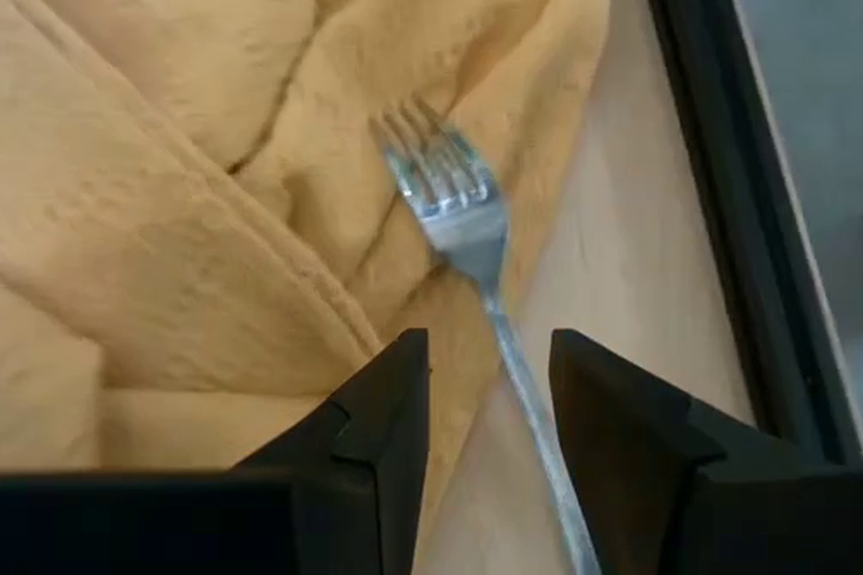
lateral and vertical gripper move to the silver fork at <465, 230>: 0.000 m to the left, 0.004 m up.
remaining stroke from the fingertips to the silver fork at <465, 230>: 0.074 m.
